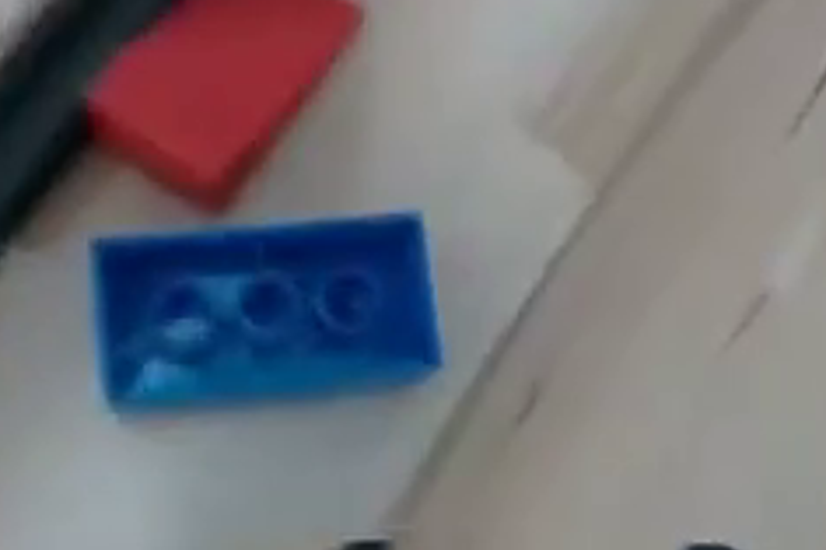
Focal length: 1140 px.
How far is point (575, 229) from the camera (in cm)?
25.7
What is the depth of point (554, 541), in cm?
24.5
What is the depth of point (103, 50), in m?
0.223
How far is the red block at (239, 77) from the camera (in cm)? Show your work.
Real size ≈ 3.3 cm
Opposite edges: (161, 19), (293, 118)
Apparent size = √((293 − 161)² + (118 − 19)²) = 165 px
Distance from the camera = focal length × real size / apparent size = 1140 × 3.3 / 165 = 22.8 cm
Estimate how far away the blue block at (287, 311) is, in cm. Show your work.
Real size ≈ 6.4 cm
Opposite edges: (99, 326), (431, 300)
Apparent size = √((431 − 99)² + (326 − 300)²) = 333 px
Distance from the camera = focal length × real size / apparent size = 1140 × 6.4 / 333 = 21.9 cm
